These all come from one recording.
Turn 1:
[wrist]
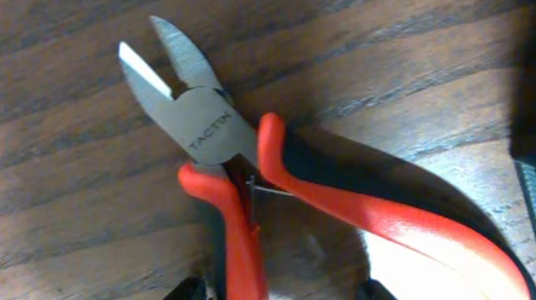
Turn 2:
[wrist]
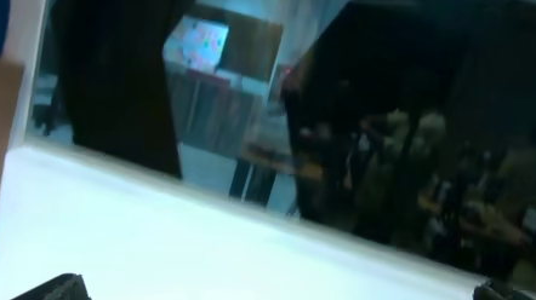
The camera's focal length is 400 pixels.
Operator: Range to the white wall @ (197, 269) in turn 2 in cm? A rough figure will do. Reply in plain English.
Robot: The camera is 67 cm from the white wall @ (197, 269) in turn 2.
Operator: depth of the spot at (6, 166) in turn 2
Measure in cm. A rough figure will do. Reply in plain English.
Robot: It's roughly 70 cm from the lens.
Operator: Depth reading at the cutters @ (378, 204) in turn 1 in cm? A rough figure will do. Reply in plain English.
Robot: The depth is 8 cm.
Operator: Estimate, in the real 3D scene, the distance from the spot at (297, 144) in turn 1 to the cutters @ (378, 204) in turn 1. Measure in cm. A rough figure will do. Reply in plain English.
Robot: Somewhere around 2 cm.
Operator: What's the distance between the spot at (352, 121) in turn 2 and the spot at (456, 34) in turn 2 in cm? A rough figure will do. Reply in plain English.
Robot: Roughly 21 cm.
